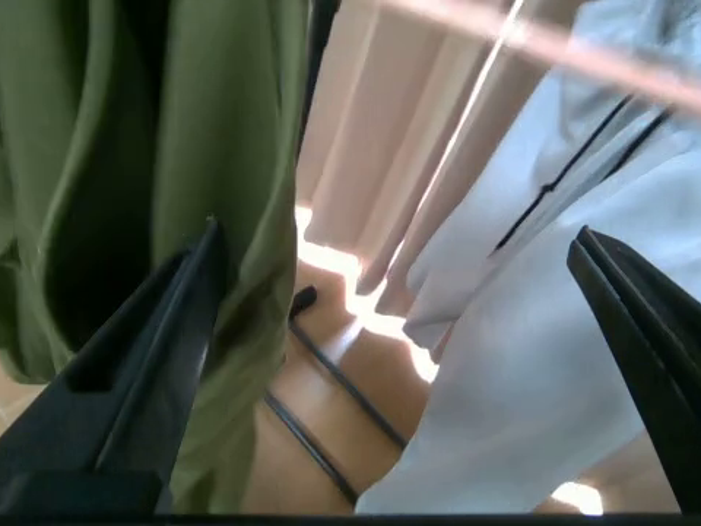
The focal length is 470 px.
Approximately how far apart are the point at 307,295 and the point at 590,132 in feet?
2.804

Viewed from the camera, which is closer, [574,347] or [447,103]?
[574,347]

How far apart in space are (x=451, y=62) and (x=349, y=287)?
610 millimetres

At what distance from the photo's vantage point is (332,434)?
3.296 feet

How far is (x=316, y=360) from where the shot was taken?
1088 mm

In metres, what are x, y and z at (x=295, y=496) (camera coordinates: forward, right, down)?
(0.928, -0.107, 0.456)

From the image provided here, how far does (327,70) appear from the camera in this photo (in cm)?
98.0

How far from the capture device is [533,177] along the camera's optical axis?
1.644ft

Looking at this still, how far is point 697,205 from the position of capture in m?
0.242

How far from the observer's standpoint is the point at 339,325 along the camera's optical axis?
114.8cm

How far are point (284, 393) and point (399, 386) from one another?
0.260 m

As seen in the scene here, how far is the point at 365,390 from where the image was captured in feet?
3.492

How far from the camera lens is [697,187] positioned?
0.800 ft

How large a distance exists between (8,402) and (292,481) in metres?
0.573

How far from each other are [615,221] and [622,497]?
3.195 feet

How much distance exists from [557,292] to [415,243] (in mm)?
729

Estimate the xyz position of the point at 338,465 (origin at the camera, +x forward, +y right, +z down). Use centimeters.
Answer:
(97.4, -2.5, 41.6)

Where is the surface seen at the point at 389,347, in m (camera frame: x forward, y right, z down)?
(1.134, 0.093, 0.201)

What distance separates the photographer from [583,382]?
307mm
